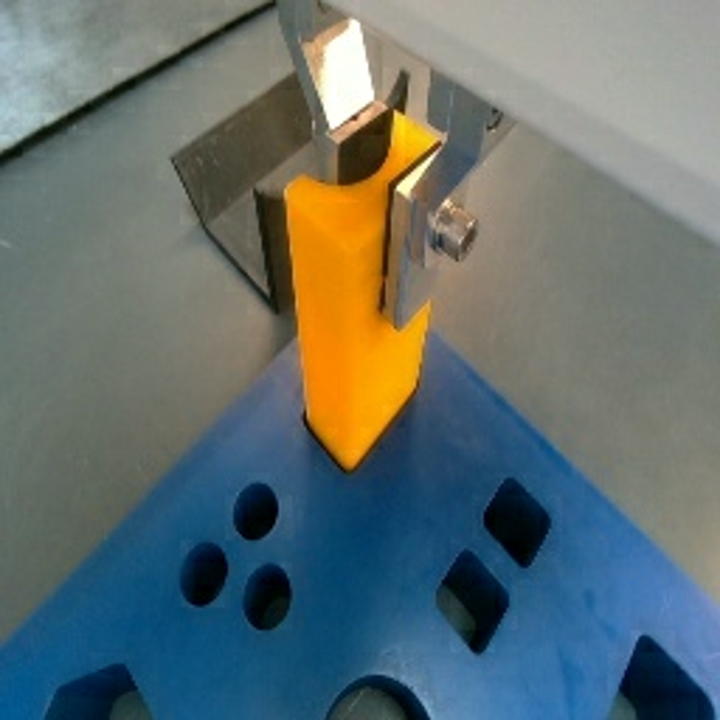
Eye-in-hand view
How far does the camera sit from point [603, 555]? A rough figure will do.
About 0.18 metres
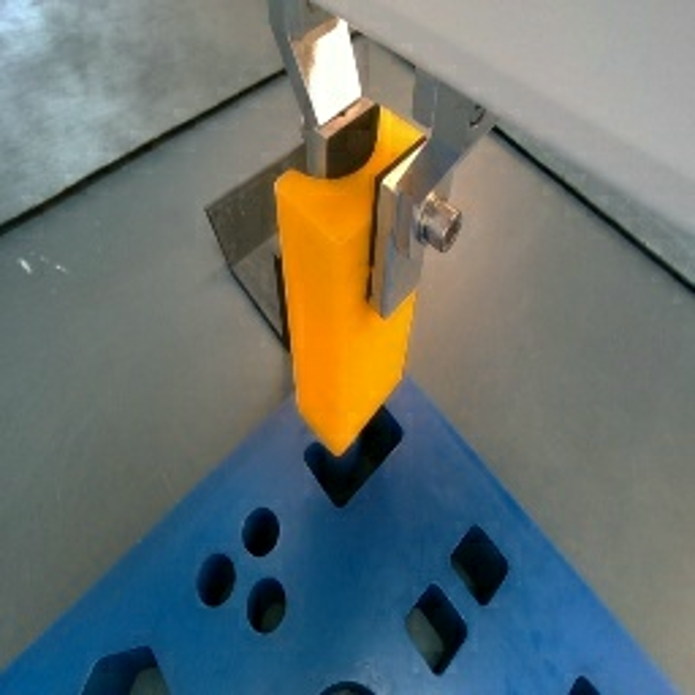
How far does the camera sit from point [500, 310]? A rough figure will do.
About 0.34 metres
